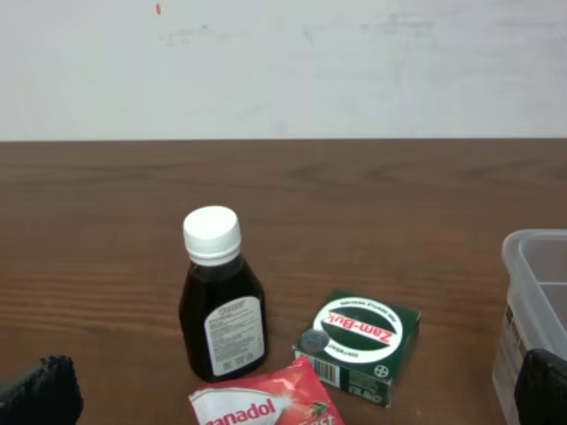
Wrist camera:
Operator: would 6.1 cm of forward travel leave the gripper short of the bottle
Robot: yes
Operator: Give the horizontal offset in the image from the fingertips to the white cap. Use a full sentence.
Robot: To be in line with the white cap, the fingertips should slide 4.0 cm left.
Operator: How far left/right must the TCP travel to sit in line with the green Zam-Buk box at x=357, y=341? Use a full sentence.
Robot: The side-to-side move that centers the gripper on the green Zam-Buk box is 4.3 cm right.
Operator: State the lateral offset of the bottle with respect to the gripper tips. Use a full sentence.
Robot: The off-center distance of the bottle from the gripper centerline is 3.7 cm left.
Operator: The white cap — how far ahead of the fingertips along the approach axis? Use a full sentence.
Robot: Projected onto the approach axis, the distance from the fingertips to the white cap comes to 14.9 cm.
Operator: How far must the end effector move forward until its tips are level with the green Zam-Buk box? Use a full sentence.
Robot: Looking down the gripper's axis, the fingertips are behind the green Zam-Buk box by 14.8 cm.
